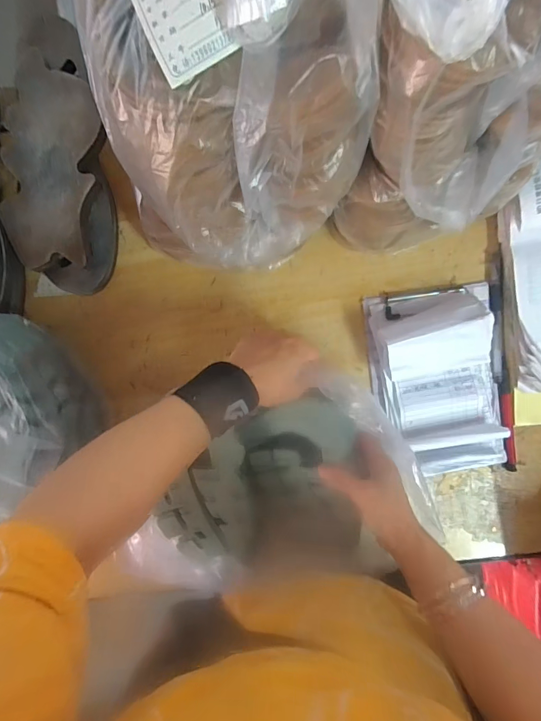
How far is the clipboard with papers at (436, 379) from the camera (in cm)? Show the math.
Edge pixels: (424, 291), (449, 472)
True size ≈ 20.6 cm
Apparent size = √((449 − 424)² + (472 − 291)²) = 183 px
Focal length ≈ 370 px
Depth = focal length × true size / apparent size = 370 × 20.6 / 183 = 41.7 cm
